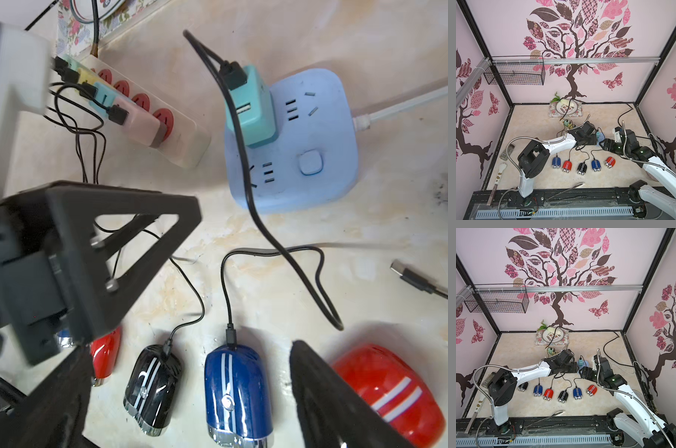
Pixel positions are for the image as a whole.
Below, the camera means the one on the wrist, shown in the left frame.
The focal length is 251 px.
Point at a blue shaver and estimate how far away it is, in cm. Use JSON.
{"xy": [237, 392], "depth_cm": 20.3}
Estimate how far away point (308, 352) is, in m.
0.08
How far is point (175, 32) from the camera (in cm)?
32.2
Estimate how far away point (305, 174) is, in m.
0.19
